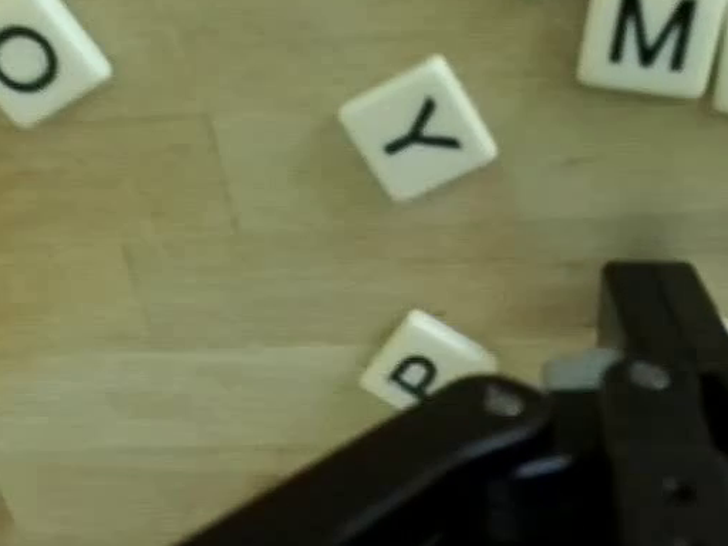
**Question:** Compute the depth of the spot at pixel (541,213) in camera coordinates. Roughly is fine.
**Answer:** Approx. 17 cm

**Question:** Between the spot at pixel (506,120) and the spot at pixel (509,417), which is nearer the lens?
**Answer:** The spot at pixel (509,417)

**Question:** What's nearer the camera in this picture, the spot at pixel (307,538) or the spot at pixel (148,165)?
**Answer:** The spot at pixel (307,538)

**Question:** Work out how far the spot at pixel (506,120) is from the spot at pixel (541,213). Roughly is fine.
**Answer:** Approx. 2 cm

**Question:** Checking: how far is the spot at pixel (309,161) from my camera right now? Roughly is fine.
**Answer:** Approx. 17 cm

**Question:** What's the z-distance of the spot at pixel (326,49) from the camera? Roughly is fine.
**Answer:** Approx. 16 cm

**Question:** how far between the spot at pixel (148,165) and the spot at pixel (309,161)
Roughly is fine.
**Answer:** Approx. 3 cm

